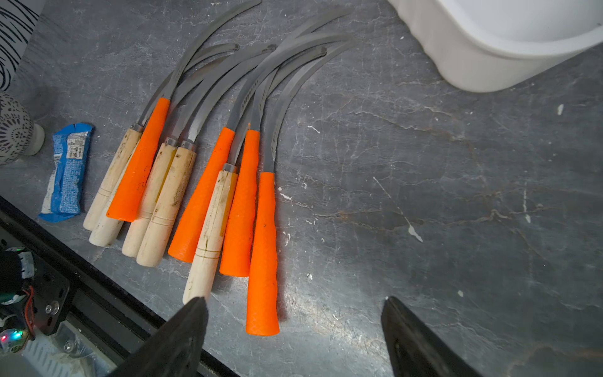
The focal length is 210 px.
Hit the white storage box at (491, 42) from its left side, as seen in the image: would it move toward the picture's middle? -> no
Should an alarm that triggers when the orange handle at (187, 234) is left of the gripper in the camera view stay silent? -> no
If the camera were level and pointing due north, would the orange handle be toward the west or east? -> west
